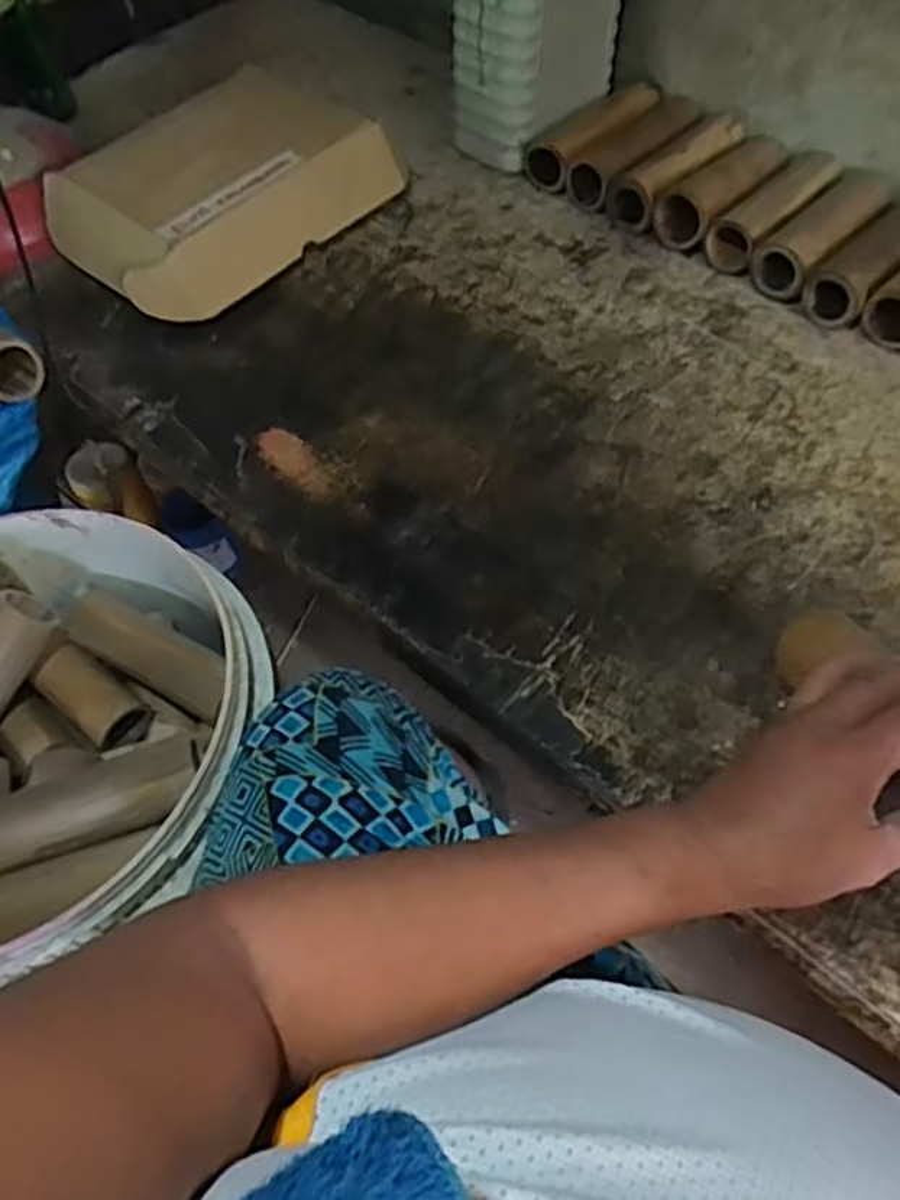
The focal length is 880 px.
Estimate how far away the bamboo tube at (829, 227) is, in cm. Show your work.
Endpoints: (874, 173), (759, 292)
True span: about 15.9 cm
Span in pixels = sqrt((874 - 759)^2 + (292 - 173)^2) = 165 px
Distance = focal length * true span / span in pixels = 880 * 15.9 / 165 = 84.8 cm
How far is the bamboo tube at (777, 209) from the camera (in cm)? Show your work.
Endpoints: (823, 151), (711, 266)
True span: about 15.9 cm
Span in pixels = sqrt((823 - 711)^2 + (266 - 151)^2) = 161 px
Distance = focal length * true span / span in pixels = 880 * 15.9 / 161 = 86.9 cm
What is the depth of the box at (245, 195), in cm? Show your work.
Endpoints: (83, 272), (367, 117)
True span: about 32.0 cm
Span in pixels = sqrt((367 - 83)^2 + (272 - 117)^2) = 324 px
Distance = focal length * true span / span in pixels = 880 * 32.0 / 324 = 86.9 cm
